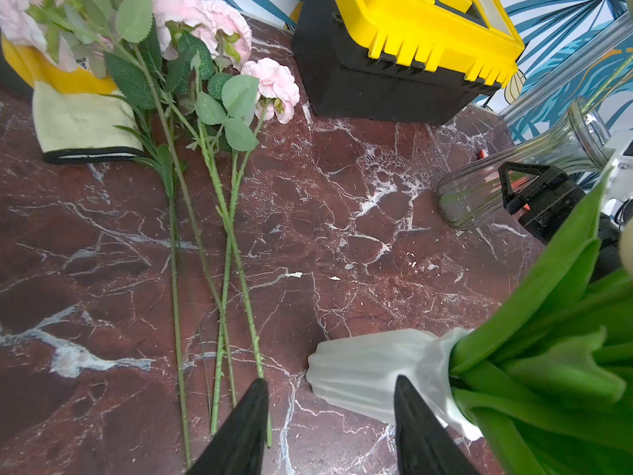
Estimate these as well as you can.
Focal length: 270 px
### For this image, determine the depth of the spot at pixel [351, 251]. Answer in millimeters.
Maybe 364 millimeters.

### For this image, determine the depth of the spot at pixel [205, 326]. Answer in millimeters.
Maybe 263 millimeters.

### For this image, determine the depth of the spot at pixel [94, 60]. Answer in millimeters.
Maybe 284 millimeters.

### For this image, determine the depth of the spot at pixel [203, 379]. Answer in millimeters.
Maybe 249 millimeters.

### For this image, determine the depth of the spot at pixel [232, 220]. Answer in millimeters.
Maybe 301 millimeters.

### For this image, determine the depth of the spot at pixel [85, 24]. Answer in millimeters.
Maybe 253 millimeters.

